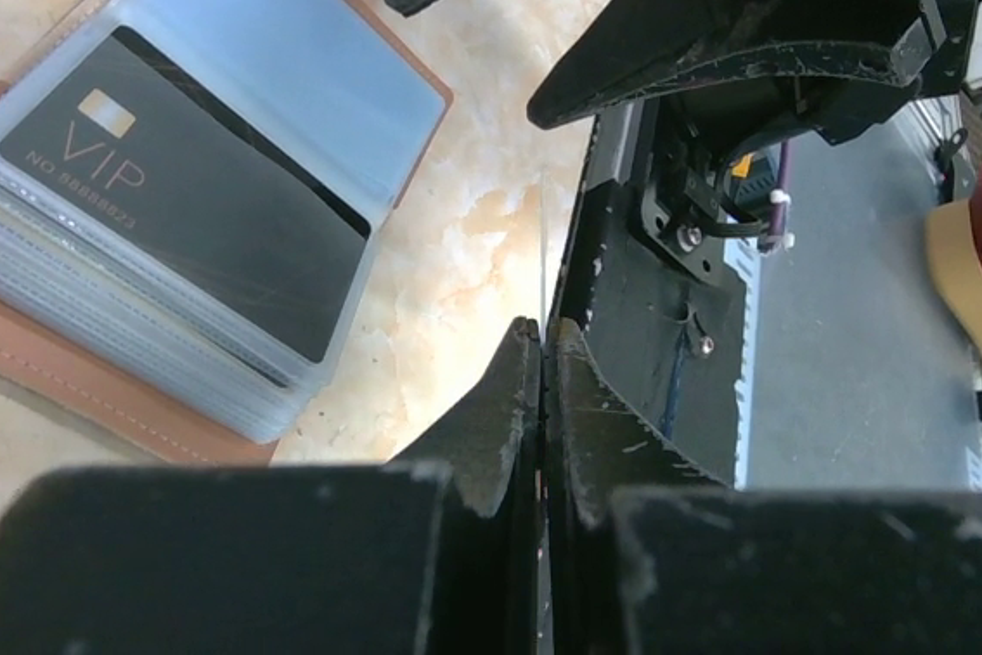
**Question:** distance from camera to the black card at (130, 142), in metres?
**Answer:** 0.175 metres

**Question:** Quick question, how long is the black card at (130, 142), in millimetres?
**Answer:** 83 millimetres

